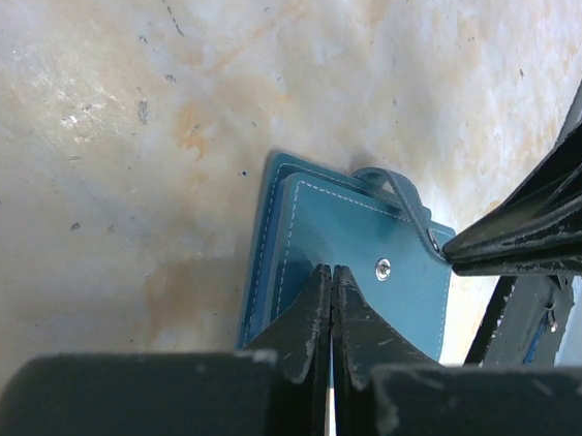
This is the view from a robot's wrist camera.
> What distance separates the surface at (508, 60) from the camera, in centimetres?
28 centimetres
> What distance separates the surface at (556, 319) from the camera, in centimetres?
35 centimetres
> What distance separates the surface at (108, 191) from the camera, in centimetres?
12 centimetres
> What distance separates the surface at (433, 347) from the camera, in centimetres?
20 centimetres
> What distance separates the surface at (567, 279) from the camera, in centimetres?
36 centimetres
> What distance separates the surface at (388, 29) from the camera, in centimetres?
20 centimetres
